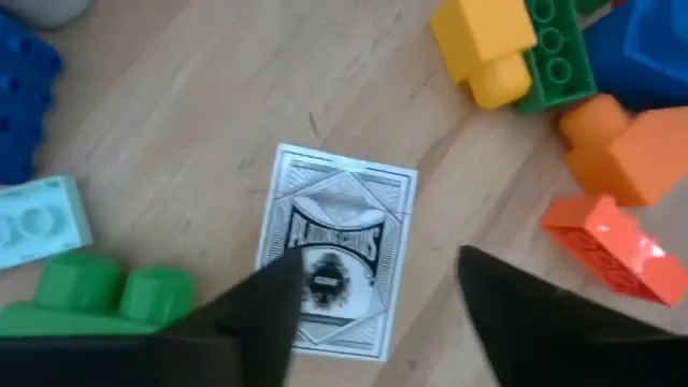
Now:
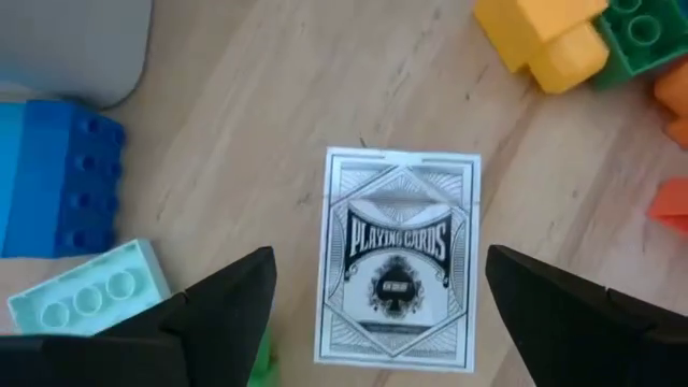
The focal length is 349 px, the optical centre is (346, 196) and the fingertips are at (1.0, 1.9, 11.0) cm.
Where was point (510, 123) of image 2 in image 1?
[445, 127]
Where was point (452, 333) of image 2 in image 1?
[371, 327]
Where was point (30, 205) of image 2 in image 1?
out of view
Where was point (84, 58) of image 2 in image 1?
out of view
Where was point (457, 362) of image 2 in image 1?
[372, 353]
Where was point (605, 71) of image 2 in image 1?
[527, 98]
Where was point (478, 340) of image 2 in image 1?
[394, 334]
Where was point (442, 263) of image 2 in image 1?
[371, 264]
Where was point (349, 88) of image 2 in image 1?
[307, 67]
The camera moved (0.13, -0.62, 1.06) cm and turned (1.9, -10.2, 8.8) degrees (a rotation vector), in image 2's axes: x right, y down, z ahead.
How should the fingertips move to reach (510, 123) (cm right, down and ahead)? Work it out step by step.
Same point in image 1: (445, 127)
Lens distortion: small
With the camera's turn undone = (445, 127) rotated by (-1.9, 10.2, -8.8) degrees = (503, 115)
Shift in y = 115 - 123 = -8 px, too small to triangulate
Estimated depth: about 16.6 cm
Right of the camera = (x - centre x) * depth / focal length = (510 - 346) * 16.6 / 349 = 7.8 cm
Down from the camera = (y - centre y) * depth / focal length = (123 - 196) * 16.6 / 349 = -3.5 cm
From the fingertips = (right, down, depth) - fingertips = (7.8, -3.5, 16.6) - (1.0, 1.9, 11.0) = (6.8, -5.4, 5.6) cm
If I closed now, would that point be between the fingertips? no
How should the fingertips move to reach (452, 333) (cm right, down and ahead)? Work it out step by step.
Same point in image 1: (371, 327)
Lens distortion: small
With the camera's turn undone = (371, 327) rotated by (-1.9, 10.2, -8.8) degrees = (457, 335)
Shift in x = 457 - 452 = 5 px, too small to triangulate
Estimated depth: about 14.6 cm
Right of the camera = (x - centre x) * depth / focal length = (452 - 346) * 14.6 / 349 = 4.4 cm
Down from the camera = (y - centre y) * depth / focal length = (333 - 196) * 14.6 / 349 = 5.7 cm
From the fingertips = (right, down, depth) - fingertips = (4.4, 5.7, 14.6) - (1.0, 1.9, 11.0) = (3.4, 3.8, 3.6) cm
If I closed now, would that point be between the fingertips? no
